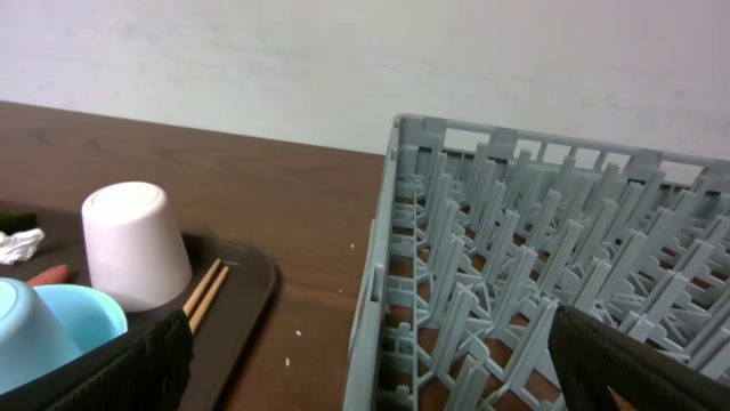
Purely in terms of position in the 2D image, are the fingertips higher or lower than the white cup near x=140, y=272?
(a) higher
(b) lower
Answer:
b
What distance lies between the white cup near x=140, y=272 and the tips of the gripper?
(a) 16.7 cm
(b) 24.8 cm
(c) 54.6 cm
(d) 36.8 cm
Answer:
b
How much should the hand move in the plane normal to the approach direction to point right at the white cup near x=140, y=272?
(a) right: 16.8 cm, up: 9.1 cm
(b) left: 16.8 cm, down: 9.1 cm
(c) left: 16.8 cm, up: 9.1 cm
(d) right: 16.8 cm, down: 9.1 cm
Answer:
b
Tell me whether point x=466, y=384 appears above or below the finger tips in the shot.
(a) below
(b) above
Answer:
a
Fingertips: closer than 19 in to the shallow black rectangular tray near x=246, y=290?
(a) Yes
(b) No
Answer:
a
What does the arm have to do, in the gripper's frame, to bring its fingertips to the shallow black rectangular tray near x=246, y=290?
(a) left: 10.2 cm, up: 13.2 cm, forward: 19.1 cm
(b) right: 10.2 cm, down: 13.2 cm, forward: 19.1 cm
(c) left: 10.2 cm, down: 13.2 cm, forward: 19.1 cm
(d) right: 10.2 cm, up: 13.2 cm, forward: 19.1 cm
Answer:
c
